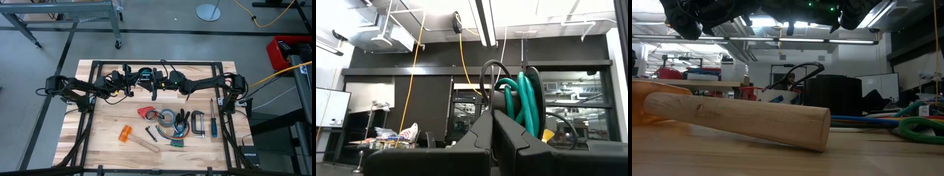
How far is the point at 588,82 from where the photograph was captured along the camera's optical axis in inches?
134.24

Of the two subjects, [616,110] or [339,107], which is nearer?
[616,110]

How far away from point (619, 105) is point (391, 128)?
4656mm

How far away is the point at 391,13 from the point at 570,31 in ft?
12.45

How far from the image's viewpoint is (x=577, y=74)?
3470 millimetres

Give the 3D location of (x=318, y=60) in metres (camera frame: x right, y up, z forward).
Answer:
(-3.481, 0.663, 3.503)

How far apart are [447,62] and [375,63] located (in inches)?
74.99

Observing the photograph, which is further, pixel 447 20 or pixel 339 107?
pixel 339 107

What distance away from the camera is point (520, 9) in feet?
9.82

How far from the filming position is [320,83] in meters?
3.59

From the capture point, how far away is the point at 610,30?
335.7cm

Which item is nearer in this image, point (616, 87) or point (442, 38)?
point (616, 87)

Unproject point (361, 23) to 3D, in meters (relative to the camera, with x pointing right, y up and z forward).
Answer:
(-2.251, 1.321, 3.135)

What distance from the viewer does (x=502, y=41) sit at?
3716 millimetres

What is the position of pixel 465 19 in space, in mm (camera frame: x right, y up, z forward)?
(-169, 1481, 3298)

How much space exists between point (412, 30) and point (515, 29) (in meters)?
2.38

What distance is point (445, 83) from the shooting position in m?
3.54

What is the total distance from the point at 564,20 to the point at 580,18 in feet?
0.95

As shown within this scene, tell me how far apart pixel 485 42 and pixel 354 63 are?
3.57 meters

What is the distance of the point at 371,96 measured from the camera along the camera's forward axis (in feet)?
12.31

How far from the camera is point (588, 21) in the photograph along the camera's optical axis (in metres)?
3.13
